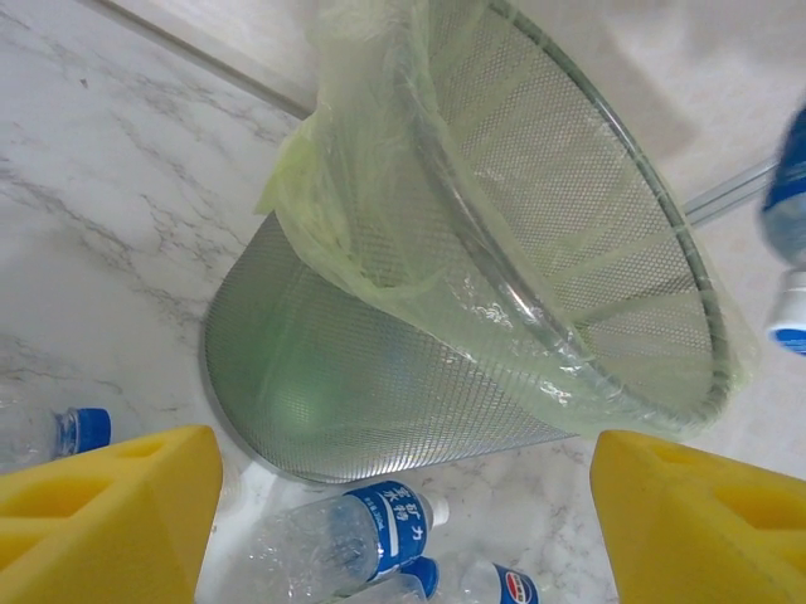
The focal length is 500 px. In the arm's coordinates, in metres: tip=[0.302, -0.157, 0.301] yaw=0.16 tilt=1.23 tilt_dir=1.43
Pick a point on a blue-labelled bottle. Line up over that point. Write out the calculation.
Blue-labelled bottle: pixel (340, 541)
Going straight down, the gripper lands at: (82, 565)
Error right in the picture ≈ 0.143 m
Error up in the picture ≈ 0.024 m
Picture right, in the arm's axes = (cos(yaw), sin(yaw)) = (cos(0.16), sin(0.16)) = (0.987, 0.159)
Picture up, in the arm's axes = (-sin(yaw), cos(yaw)) = (-0.159, 0.987)
Move = error right * picture right + error up * picture up = 0.143 * (0.987, 0.159) + 0.024 * (-0.159, 0.987) = (0.137, 0.046) m
Target = tip + move = (0.302, -0.157) + (0.137, 0.046) = (0.439, -0.111) m
Length of the move = sqrt(0.137^2 + 0.046^2) = 0.145 m
Lined up already (within 0.02 m)? 0.145 >= 0.02, so no
